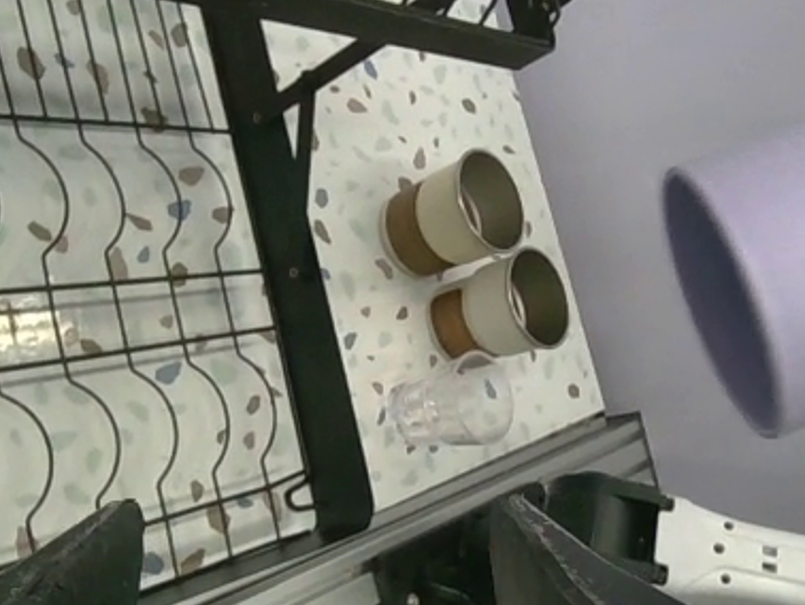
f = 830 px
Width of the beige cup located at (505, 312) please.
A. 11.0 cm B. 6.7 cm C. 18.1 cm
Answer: B
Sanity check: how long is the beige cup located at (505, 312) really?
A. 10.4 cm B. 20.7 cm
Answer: A
